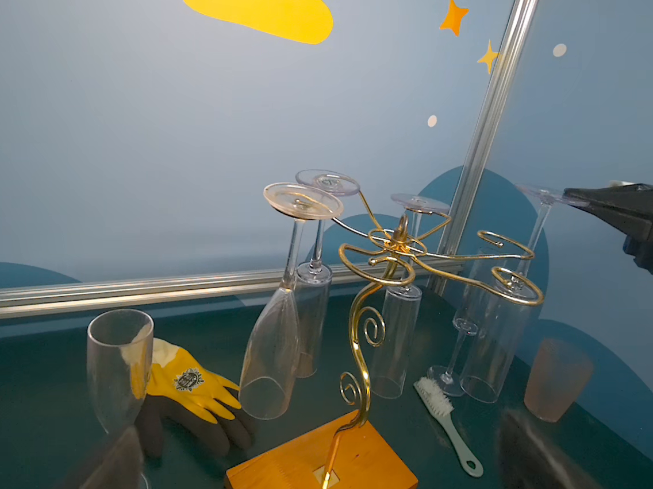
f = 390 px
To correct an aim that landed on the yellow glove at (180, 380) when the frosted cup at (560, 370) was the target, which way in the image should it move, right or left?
right

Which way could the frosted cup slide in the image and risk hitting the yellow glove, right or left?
left

